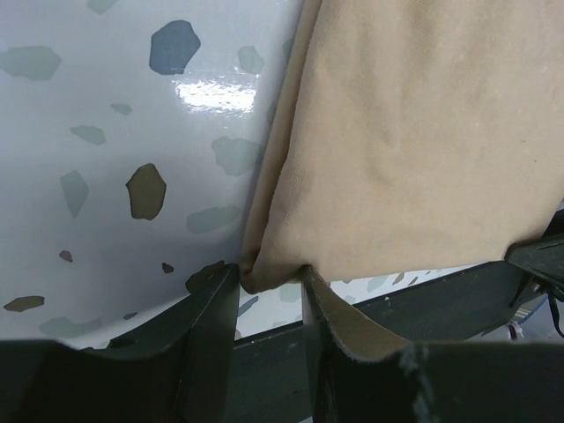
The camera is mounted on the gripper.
Suppose you drive the end effector forward by 0.06 m. Would you still come up short of the tan cloth at (414, 158)? -> Nope
State the lateral offset of the tan cloth at (414, 158) with respect to the gripper tips. In m, please. Number only. Positive means right. -> +0.066
